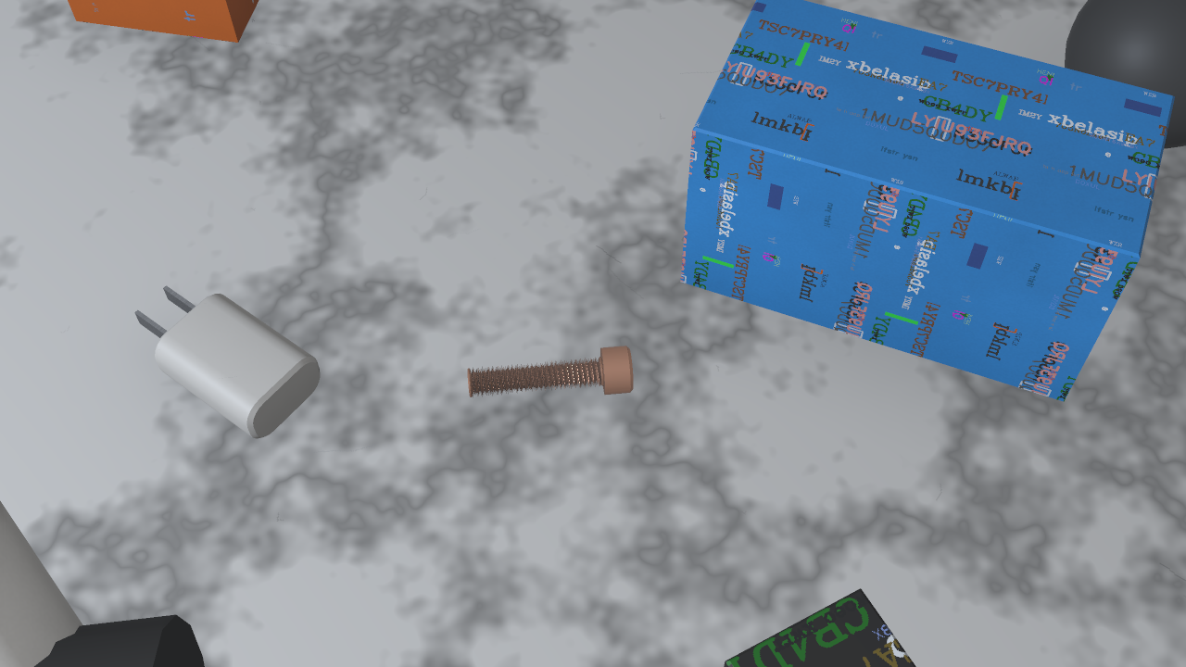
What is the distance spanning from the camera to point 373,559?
0.410 meters

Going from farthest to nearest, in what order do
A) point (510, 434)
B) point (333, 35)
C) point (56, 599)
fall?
point (333, 35), point (510, 434), point (56, 599)

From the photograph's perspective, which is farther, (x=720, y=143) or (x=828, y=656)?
(x=720, y=143)

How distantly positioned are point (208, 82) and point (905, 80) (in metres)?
0.272

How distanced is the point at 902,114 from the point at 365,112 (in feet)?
0.698

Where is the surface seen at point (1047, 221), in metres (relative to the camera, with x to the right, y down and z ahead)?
(0.130, -0.032, 0.384)

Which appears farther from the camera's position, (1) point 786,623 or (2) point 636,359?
(2) point 636,359

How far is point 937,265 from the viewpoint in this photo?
1.351ft

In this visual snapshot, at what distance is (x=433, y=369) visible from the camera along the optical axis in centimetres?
45.0

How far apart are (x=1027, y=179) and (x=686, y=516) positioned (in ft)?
0.472

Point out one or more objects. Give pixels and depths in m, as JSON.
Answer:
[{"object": "box", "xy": [921, 191], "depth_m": 0.391}]

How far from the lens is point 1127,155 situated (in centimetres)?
39.9

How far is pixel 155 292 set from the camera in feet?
1.538

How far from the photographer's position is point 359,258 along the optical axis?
1.564ft

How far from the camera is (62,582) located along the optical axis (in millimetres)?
406

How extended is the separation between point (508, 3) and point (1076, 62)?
22.3cm

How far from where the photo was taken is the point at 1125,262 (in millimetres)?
381

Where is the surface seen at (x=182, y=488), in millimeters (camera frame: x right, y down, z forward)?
(-130, 49, 424)
